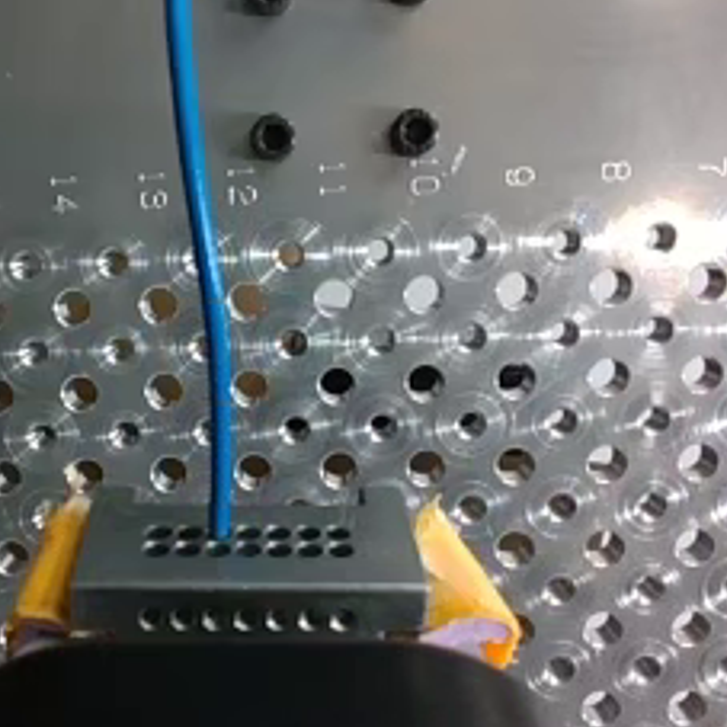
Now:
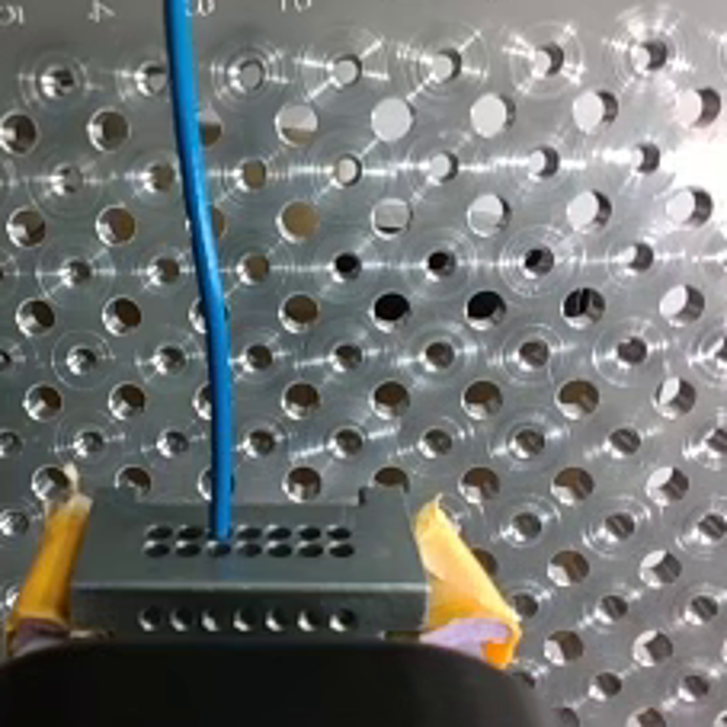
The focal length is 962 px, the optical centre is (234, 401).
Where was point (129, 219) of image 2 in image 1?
[92, 387]
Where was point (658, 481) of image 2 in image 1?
[591, 624]
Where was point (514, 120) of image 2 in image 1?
[443, 299]
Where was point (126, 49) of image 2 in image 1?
[88, 238]
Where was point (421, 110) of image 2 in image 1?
[358, 290]
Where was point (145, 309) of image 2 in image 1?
[108, 470]
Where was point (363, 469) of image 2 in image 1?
hidden
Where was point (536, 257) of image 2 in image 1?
[469, 419]
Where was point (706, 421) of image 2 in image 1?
[632, 568]
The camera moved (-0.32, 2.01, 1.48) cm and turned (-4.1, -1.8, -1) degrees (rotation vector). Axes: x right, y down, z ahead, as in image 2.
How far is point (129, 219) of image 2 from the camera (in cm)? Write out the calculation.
Same point in image 1: (92, 387)
Lens distortion: small
Without the rotation = (92, 387) rotated by (4.1, 1.8, 1) degrees = (123, 316)
Shift in y = 316 − 219 = 97 px
Pixels from centre = 316 − 401 = -85 px
Depth = (focal length × move down − pixels from centre × move ahead) / shift = (962 × 2.01 − (-85) × 1.48) / 97 = (1933.62 − (-125.8)) / 97 = 2059.42 / 97 = 21.2 cm
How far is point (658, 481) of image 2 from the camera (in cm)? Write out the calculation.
Same point in image 1: (591, 624)
Lens distortion: small
Without the rotation = (591, 624) rotated by (4.1, 1.8, 1) degrees = (617, 561)
Shift in y = 561 − 481 = 80 px
Pixels from centre = 561 − 401 = 160 px
Depth = (focal length × move down − pixels from centre × move ahead) / shift = (962 × 2.01 − 160 × 1.48) / 80 = (1933.62 − 236.8) / 80 = 1696.82 / 80 = 21.2 cm
